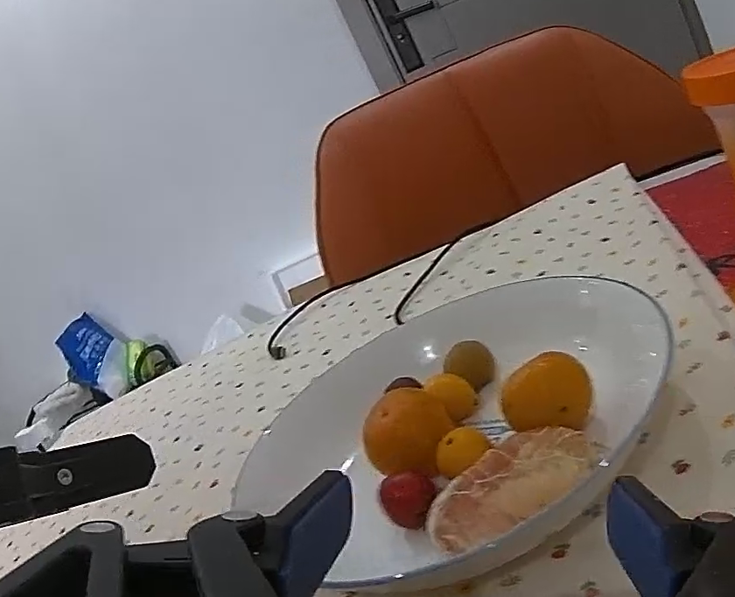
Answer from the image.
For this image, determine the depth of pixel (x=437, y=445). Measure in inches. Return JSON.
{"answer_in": 10.8}
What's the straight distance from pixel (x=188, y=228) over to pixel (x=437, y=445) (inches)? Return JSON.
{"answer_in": 71.3}
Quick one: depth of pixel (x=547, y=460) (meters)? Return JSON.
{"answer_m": 0.232}
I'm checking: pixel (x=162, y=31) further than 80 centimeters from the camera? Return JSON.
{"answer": true}
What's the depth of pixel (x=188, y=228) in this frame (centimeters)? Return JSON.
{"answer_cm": 196.6}
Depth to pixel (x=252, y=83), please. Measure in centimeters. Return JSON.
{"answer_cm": 177.1}
